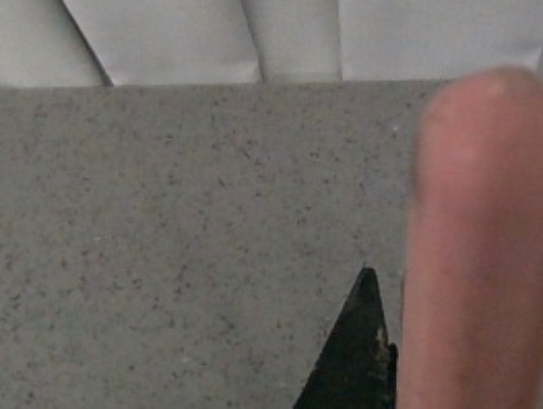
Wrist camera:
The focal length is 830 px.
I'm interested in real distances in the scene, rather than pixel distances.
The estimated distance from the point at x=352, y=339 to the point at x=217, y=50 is 335 mm.
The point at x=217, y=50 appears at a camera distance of 407 mm.
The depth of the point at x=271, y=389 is 355 mm.
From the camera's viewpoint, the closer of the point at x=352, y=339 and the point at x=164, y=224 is the point at x=352, y=339.
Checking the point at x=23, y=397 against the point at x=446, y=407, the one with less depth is the point at x=446, y=407.
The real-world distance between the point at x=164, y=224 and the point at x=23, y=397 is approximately 97 mm.
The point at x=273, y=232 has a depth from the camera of 387 mm.
